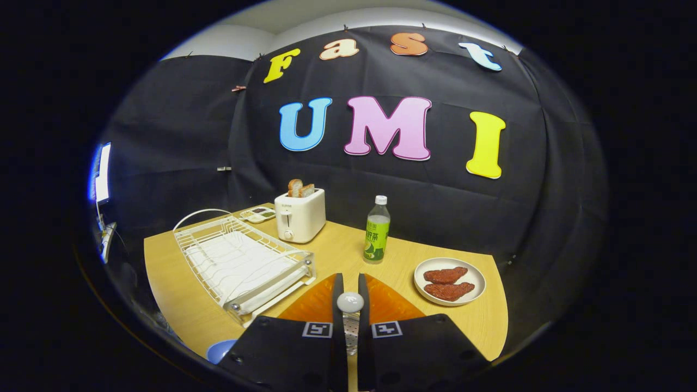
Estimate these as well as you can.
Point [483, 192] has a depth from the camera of 22.1 in.
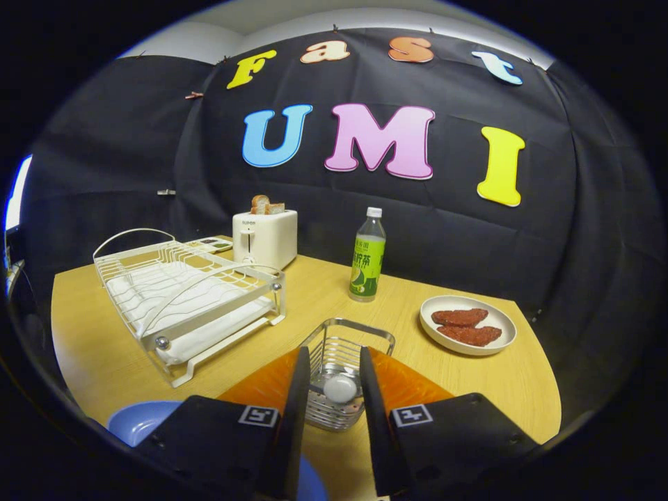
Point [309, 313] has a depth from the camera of 15.3 in.
